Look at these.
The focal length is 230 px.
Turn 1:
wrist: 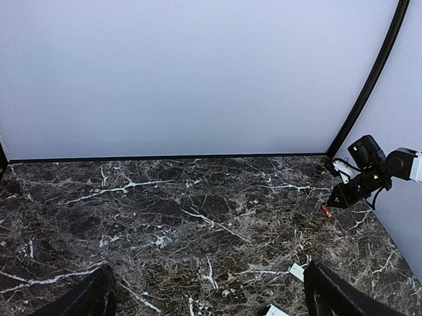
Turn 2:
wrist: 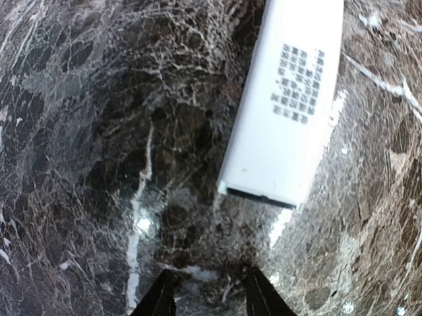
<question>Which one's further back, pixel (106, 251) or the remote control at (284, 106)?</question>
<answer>pixel (106, 251)</answer>
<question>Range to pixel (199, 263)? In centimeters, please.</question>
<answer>9.4</answer>
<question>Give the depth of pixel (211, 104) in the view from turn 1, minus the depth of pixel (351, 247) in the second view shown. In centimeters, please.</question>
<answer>48.5</answer>
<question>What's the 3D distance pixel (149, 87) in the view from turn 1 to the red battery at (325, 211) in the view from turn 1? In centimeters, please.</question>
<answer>58.2</answer>
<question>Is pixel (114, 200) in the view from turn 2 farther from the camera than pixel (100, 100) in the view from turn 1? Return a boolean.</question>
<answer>False</answer>
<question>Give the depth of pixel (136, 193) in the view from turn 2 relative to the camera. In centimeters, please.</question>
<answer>9.3</answer>
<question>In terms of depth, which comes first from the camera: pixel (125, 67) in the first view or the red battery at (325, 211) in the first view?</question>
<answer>pixel (125, 67) in the first view</answer>
